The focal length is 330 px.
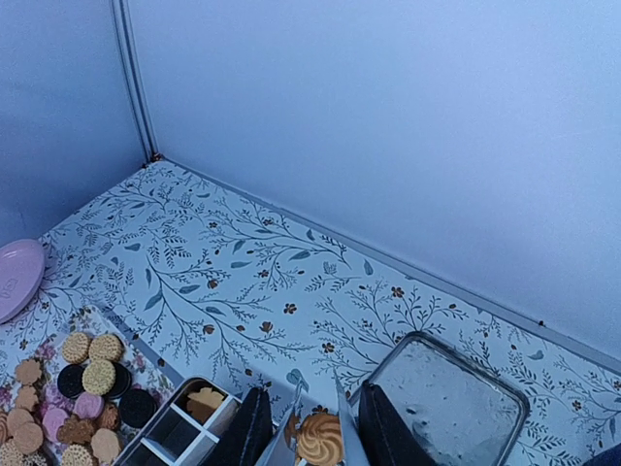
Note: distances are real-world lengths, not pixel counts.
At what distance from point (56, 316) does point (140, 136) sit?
0.486m

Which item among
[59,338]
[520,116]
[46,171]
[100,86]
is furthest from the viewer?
[100,86]

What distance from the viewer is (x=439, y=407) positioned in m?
0.310

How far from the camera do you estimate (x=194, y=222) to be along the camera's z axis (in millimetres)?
542

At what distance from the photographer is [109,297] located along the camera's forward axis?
419 mm

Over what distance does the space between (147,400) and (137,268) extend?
225 mm

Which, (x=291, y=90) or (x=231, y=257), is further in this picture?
(x=231, y=257)

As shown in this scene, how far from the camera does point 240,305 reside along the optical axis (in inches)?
16.49

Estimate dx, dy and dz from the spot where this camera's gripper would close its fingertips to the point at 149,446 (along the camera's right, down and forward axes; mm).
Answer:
(-149, 144, 140)

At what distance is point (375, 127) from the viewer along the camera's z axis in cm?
39.4

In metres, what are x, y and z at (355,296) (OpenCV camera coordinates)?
(0.058, 0.086, 0.430)

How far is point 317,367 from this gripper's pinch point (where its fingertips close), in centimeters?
28.1

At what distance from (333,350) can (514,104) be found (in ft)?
1.111

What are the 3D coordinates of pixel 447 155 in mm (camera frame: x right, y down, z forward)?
(159, -88, 358)

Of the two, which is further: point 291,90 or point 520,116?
point 291,90

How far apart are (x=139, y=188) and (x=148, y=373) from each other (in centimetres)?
42.0

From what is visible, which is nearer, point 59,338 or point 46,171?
point 59,338

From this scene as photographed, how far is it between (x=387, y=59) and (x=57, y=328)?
56.8cm

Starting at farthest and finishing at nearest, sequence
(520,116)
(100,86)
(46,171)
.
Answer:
(100,86)
(46,171)
(520,116)

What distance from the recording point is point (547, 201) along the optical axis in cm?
30.8

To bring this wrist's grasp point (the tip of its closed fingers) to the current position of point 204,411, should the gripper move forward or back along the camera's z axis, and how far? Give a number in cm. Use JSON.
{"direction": "forward", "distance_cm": 18.8}

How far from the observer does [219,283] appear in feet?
1.461

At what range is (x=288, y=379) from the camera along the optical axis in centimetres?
34.4

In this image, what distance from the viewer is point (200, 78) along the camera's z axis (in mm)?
517

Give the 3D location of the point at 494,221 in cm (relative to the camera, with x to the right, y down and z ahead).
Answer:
(22.5, -1.2, 36.6)

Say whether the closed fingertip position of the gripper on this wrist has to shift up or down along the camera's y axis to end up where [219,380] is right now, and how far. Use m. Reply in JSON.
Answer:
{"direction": "down", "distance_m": 0.116}

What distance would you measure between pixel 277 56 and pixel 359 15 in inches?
5.47
